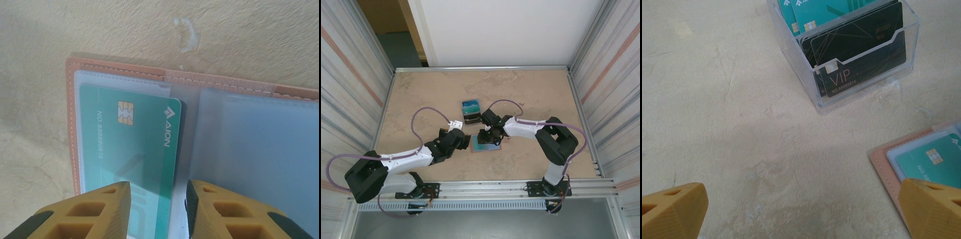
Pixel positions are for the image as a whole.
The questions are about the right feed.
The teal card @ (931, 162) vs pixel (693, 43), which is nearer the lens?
The teal card @ (931, 162)
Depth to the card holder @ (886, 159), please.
16.1 cm
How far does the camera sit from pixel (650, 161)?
18.6 cm
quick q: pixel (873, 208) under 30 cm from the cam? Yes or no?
Yes
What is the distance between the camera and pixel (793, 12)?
16.6 cm
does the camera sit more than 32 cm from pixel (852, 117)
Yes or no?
No
